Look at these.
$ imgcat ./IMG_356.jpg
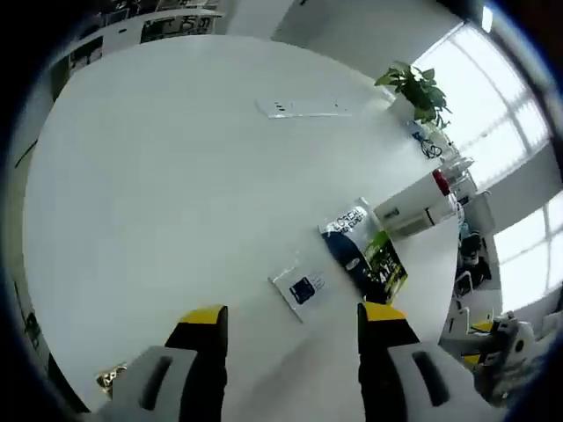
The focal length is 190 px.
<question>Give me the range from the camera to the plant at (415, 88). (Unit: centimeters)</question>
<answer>The camera is 56.6 centimetres from the plant at (415, 88).</answer>
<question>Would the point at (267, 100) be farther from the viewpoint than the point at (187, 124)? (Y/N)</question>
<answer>Y</answer>
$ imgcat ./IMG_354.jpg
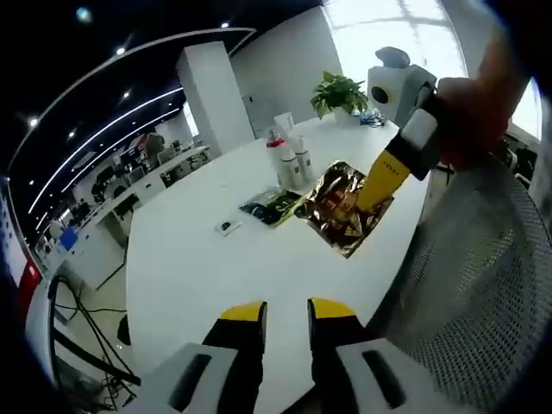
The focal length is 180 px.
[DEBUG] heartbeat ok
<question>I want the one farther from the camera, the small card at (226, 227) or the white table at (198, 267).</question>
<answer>The small card.</answer>
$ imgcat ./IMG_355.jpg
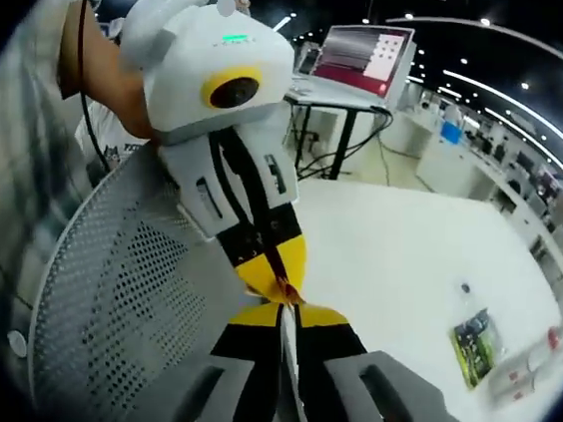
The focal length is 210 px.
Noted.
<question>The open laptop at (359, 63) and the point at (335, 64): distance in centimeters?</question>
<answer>About 9.9 centimetres, straight-line.</answer>
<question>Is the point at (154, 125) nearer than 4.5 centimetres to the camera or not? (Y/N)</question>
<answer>N</answer>
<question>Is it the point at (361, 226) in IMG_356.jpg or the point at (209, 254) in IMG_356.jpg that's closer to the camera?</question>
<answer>The nearer one is the point at (209, 254) in IMG_356.jpg.</answer>
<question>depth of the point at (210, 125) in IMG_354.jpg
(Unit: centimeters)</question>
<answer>Roughly 244.0 centimetres.</answer>
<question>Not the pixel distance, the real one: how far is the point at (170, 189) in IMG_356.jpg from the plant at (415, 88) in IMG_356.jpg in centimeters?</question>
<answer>Somewhere around 103.9 centimetres.</answer>
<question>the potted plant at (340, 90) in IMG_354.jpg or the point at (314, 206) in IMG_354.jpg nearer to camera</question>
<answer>Pretty sure it's the point at (314, 206) in IMG_354.jpg.</answer>
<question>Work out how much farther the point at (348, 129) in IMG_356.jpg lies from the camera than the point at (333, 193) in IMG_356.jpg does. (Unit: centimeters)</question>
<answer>11.2 centimetres, approximately.</answer>
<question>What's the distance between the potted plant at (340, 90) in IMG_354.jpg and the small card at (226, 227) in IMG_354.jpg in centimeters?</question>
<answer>102.9 centimetres</answer>
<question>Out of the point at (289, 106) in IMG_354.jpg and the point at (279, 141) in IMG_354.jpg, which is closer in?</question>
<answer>That's the point at (279, 141) in IMG_354.jpg.</answer>
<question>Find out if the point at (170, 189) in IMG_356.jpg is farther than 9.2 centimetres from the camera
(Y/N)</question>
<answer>Y</answer>
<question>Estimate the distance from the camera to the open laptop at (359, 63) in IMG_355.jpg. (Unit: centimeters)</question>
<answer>It's roughly 45.5 centimetres from the lens.</answer>
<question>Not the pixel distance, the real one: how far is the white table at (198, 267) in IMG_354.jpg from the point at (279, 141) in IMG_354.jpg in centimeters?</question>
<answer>About 33.2 centimetres, straight-line.</answer>
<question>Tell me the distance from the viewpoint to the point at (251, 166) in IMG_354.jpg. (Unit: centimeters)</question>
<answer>I'd estimate 73.3 centimetres.</answer>
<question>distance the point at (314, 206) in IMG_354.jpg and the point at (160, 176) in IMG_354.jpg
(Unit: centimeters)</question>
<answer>Somewhere around 254.3 centimetres.</answer>
